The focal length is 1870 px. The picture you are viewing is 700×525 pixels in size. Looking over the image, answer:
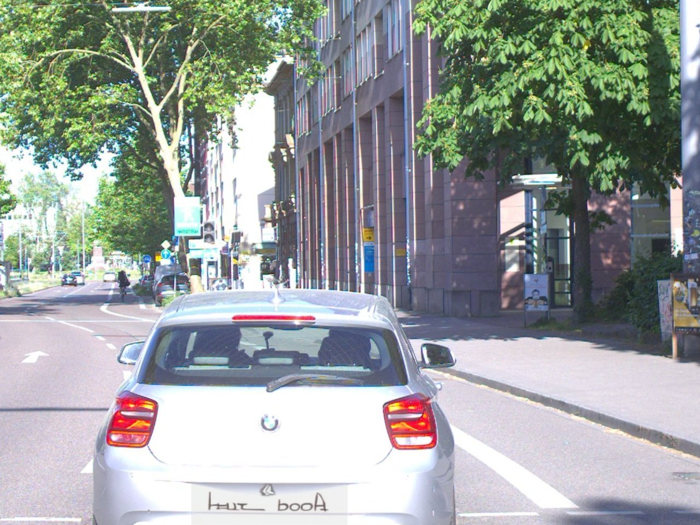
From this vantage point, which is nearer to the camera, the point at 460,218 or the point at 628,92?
the point at 628,92

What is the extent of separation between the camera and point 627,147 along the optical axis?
3122 centimetres

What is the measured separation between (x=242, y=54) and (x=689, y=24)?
49.1 metres

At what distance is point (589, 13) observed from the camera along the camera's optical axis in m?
29.6

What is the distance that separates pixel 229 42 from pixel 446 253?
25715 millimetres

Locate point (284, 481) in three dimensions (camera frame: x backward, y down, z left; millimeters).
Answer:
(-8712, 1010, 305)

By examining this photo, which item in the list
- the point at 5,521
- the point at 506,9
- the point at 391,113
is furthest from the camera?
the point at 391,113

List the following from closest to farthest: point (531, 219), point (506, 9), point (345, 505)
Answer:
point (345, 505)
point (506, 9)
point (531, 219)

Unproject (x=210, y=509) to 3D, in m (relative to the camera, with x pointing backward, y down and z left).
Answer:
(-8.25, 1.08, 0.62)

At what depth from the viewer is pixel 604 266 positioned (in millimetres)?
52227

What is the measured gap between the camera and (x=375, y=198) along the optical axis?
7494 cm

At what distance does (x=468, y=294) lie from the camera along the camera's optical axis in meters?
52.1

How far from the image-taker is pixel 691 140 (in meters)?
29.6

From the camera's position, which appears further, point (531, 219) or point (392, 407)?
point (531, 219)

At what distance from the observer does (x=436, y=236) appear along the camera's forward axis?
5963 cm

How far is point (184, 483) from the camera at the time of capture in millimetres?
8302

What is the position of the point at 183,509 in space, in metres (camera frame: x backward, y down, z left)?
(-8.23, 1.08, 0.73)

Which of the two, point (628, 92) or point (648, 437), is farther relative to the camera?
point (628, 92)

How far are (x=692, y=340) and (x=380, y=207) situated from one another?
153 ft

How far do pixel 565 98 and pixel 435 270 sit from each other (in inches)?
1184

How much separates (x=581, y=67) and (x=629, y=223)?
23.2 m

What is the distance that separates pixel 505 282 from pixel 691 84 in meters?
22.6

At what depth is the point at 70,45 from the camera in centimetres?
7727
